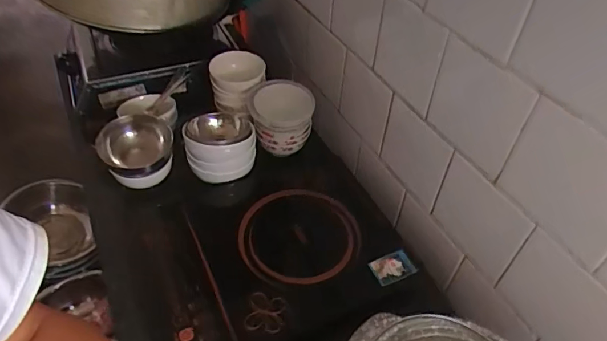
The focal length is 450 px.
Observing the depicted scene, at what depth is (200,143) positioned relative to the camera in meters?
0.769

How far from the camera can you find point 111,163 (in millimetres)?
774

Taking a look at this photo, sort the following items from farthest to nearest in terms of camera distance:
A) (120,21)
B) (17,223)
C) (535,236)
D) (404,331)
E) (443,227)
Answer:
(120,21) > (443,227) > (535,236) > (404,331) > (17,223)

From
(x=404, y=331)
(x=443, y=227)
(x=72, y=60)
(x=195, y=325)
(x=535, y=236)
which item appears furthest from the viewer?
(x=72, y=60)

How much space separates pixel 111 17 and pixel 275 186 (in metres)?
0.434

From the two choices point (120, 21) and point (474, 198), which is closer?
point (474, 198)

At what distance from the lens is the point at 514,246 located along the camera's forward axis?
61.0cm

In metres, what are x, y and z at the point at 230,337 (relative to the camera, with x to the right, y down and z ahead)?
(-0.101, 0.229, 0.616)

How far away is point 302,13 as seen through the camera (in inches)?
40.67

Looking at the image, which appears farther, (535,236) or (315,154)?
(315,154)

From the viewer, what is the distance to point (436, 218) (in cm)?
74.7

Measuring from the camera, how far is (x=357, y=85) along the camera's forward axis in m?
0.854

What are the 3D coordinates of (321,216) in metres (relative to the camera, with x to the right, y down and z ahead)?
(0.030, 0.077, 0.743)

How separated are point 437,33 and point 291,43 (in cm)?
60.0

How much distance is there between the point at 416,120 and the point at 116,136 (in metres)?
0.546

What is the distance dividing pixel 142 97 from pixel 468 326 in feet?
2.500

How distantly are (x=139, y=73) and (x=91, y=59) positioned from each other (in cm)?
32.1

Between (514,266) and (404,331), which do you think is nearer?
(404,331)

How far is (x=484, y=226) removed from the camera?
66.1cm

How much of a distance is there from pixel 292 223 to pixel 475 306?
0.313 m

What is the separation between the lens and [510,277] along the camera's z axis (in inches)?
24.83

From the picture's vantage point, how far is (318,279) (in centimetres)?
68.1

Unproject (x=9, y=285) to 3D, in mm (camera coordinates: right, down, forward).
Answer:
(-199, 78, 304)
